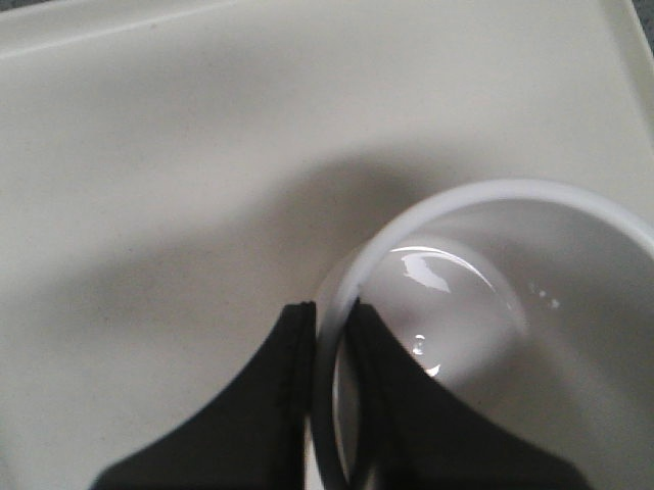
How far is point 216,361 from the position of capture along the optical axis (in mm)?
176

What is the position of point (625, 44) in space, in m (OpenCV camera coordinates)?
(0.132, -0.079, 0.224)

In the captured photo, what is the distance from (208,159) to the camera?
183mm

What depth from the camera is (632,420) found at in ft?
0.438

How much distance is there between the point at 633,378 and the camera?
0.442ft

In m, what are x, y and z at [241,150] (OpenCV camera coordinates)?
(-0.032, -0.027, 0.186)

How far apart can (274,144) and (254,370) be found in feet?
0.385

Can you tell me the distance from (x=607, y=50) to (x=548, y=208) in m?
0.146

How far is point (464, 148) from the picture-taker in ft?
0.678

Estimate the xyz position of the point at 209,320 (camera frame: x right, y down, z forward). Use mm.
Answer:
(-42, 34, 177)

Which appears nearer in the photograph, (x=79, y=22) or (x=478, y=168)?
(x=79, y=22)

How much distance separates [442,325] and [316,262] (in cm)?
5.1

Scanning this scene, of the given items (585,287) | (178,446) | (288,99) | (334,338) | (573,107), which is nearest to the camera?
(178,446)

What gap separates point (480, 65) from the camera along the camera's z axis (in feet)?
0.698

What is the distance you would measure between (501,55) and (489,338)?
0.394 feet

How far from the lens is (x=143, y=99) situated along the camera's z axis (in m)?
0.181

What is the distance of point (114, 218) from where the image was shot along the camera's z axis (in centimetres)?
17.4

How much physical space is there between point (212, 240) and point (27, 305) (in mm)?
62

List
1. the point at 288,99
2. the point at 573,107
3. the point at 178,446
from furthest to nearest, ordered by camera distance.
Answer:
the point at 573,107 > the point at 288,99 > the point at 178,446

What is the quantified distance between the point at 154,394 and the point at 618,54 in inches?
9.32

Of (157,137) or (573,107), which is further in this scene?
(573,107)

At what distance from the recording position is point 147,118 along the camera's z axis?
7.10 inches
